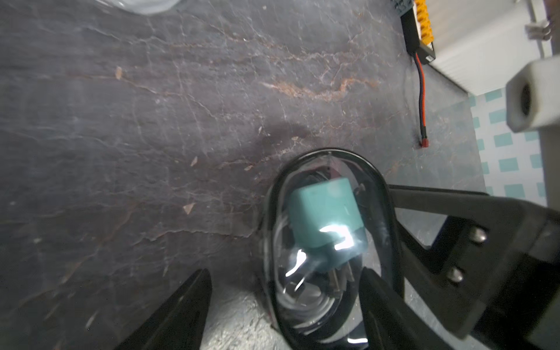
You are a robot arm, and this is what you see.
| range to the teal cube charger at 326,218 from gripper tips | 0.04 meters. |
